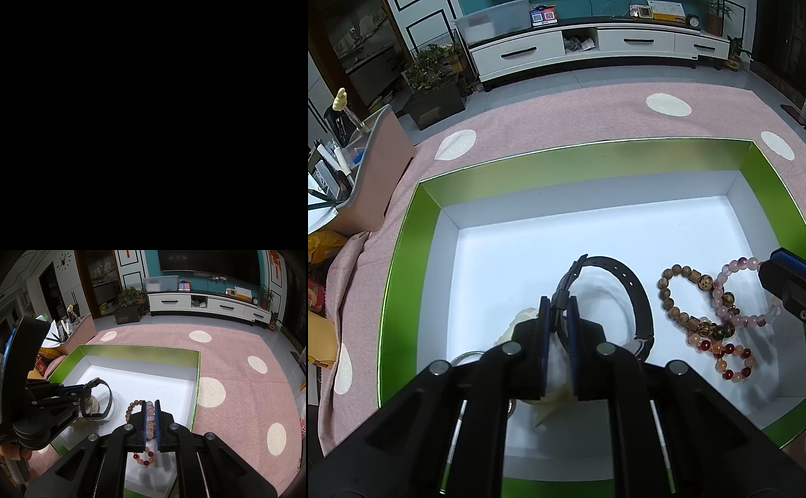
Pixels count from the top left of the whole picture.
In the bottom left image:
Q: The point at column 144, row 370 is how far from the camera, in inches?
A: 9.3
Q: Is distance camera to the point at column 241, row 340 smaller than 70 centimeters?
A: Yep
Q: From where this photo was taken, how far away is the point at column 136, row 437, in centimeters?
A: 6.7
